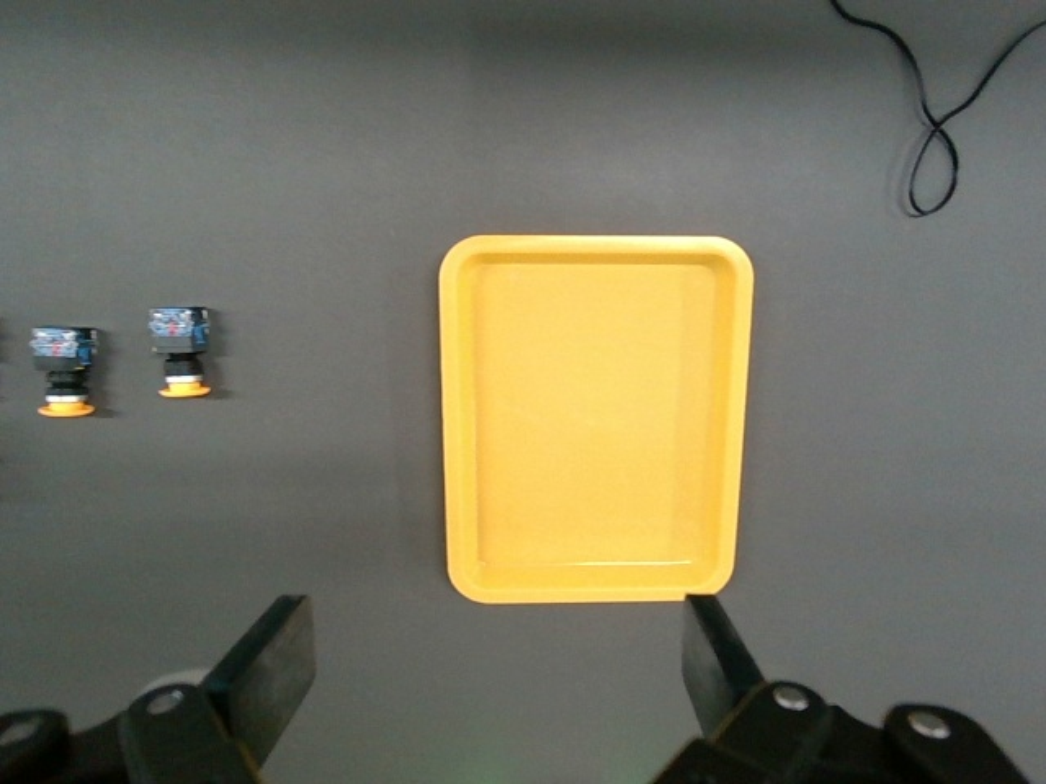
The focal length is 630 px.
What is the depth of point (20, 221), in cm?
54.6
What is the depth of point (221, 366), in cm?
57.5
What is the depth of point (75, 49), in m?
0.520
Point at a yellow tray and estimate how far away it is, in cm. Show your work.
Pixel: (594, 350)
Opposite edges: (595, 237), (595, 600)
Apparent size = 600 - 237 = 363 px
True size ≈ 33.6 cm
Distance = focal length × true size / apparent size = 630 × 33.6 / 363 = 58.3 cm
